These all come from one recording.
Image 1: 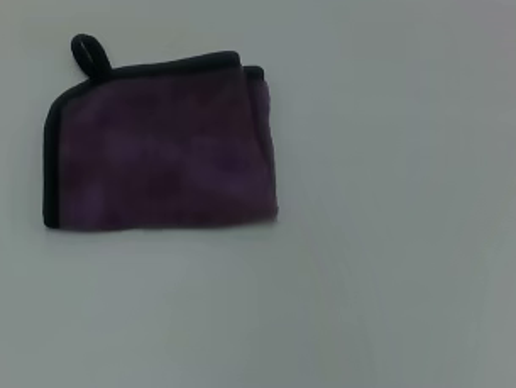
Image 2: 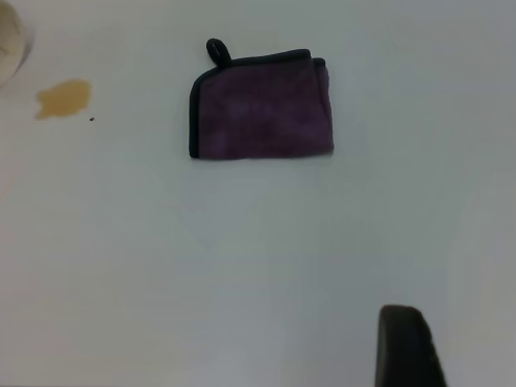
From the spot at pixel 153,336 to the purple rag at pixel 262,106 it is 0.223 m.
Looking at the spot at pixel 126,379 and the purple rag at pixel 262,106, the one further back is the purple rag at pixel 262,106.
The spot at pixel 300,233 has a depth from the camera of 0.520 m.
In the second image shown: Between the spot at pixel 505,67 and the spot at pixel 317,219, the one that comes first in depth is the spot at pixel 317,219.
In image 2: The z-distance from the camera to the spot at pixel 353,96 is 0.593 m.
